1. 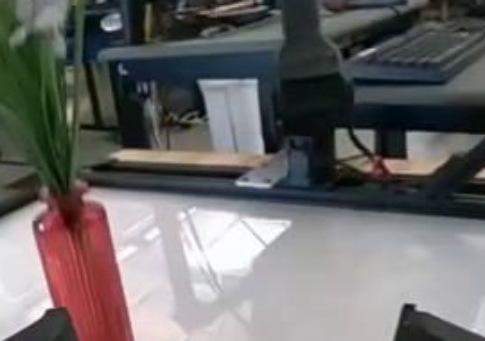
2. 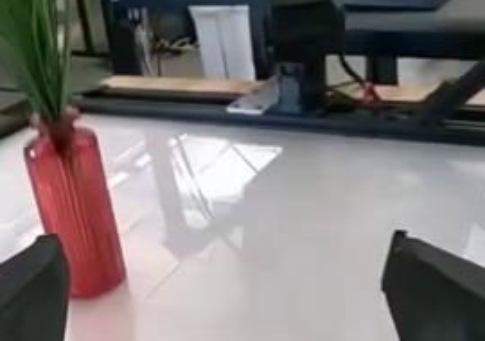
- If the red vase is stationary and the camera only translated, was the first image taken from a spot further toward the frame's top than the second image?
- Yes
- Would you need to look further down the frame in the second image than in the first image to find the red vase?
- No
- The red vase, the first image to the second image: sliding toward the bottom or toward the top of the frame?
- Toward the top
